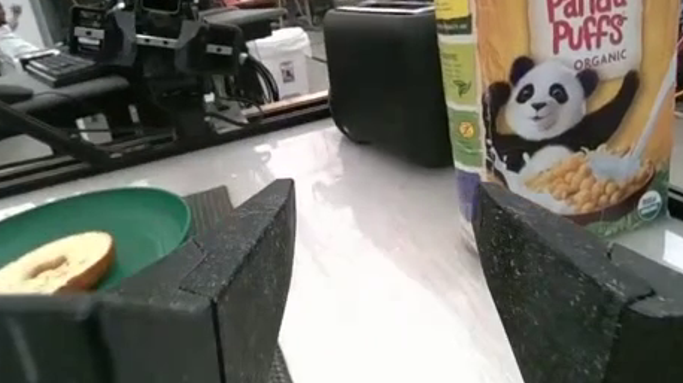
Compute the lateral displacement of the pale bagel from the center of the fingertips. Give it in cm.
24.8cm left
From the camera's perspective on the wrist, up or down to point at the pale bagel?
Down
